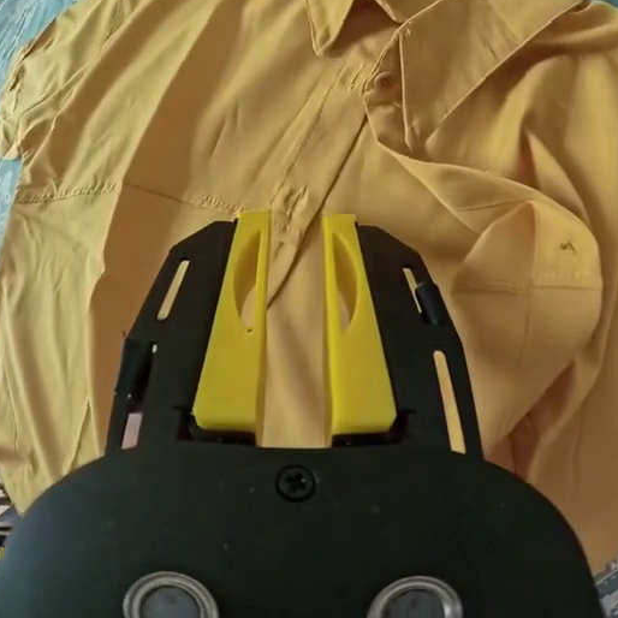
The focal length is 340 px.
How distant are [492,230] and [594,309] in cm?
6.8

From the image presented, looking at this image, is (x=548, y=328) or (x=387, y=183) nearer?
(x=548, y=328)

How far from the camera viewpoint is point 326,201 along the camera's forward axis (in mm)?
221

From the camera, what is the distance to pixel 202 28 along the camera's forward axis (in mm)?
227

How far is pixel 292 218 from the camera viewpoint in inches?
9.01

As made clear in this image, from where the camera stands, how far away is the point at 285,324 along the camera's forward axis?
0.774 feet

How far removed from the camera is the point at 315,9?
190 millimetres

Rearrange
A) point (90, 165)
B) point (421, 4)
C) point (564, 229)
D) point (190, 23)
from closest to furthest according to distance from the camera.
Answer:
point (564, 229)
point (421, 4)
point (190, 23)
point (90, 165)

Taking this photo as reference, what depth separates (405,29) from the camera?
6.01 inches

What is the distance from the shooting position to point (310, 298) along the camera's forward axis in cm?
23.0

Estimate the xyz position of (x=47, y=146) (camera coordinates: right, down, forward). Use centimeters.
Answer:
(-31.7, -17.4, 29.5)

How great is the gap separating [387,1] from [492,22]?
8.9 centimetres

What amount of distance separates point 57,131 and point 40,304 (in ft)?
0.675

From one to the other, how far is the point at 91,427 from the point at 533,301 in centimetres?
38.5

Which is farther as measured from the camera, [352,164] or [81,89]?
[81,89]

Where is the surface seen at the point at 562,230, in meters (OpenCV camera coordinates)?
(0.131, -0.032, 0.143)

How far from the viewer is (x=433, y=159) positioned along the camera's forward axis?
19.4 centimetres

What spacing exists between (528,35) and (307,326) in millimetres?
252

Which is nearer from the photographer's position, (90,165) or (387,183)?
(387,183)

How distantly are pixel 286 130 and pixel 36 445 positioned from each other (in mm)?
469

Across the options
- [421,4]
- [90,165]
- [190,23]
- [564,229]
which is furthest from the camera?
[90,165]

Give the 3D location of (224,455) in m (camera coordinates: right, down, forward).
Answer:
(-0.014, 0.026, 0.056)

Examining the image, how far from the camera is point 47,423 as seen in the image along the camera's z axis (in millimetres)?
325
